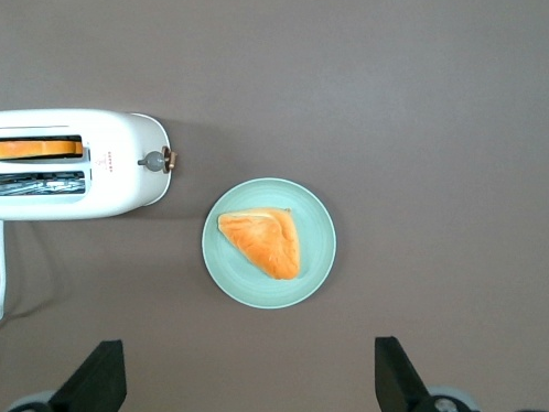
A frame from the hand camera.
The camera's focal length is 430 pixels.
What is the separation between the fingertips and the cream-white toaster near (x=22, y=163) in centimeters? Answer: 44.0cm
